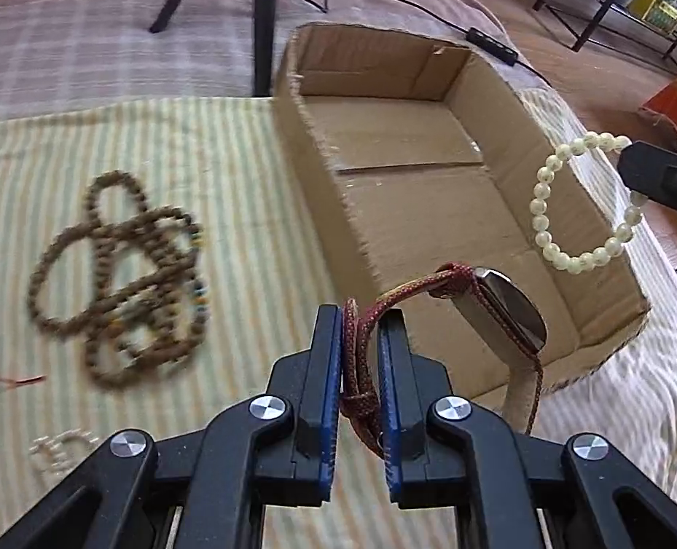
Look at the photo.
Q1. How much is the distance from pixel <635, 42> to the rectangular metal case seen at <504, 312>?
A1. 293 centimeters.

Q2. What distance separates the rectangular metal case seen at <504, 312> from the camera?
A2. 12 centimeters.

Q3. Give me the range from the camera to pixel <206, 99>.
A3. 29 centimeters.

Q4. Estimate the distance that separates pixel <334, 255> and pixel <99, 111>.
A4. 18 centimeters.

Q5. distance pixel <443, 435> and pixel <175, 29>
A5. 38 centimeters.

